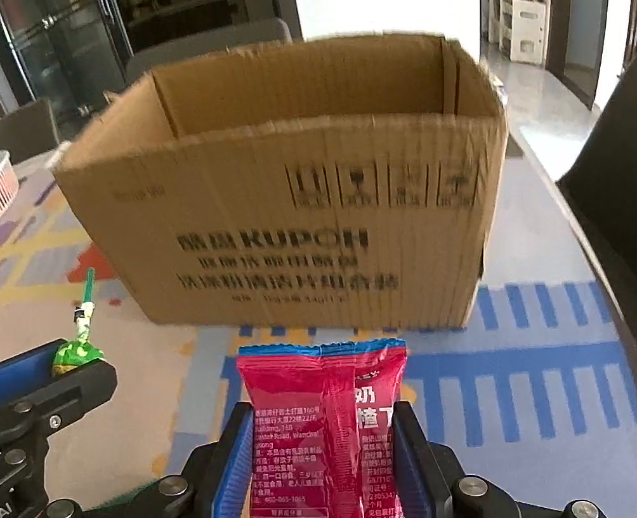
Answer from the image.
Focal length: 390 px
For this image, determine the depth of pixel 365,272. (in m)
About 0.210m
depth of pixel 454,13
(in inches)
About 42.1in
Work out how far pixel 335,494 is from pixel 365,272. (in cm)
About 12.9cm
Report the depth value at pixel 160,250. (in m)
About 0.215m
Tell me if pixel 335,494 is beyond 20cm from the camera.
No
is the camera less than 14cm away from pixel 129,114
No
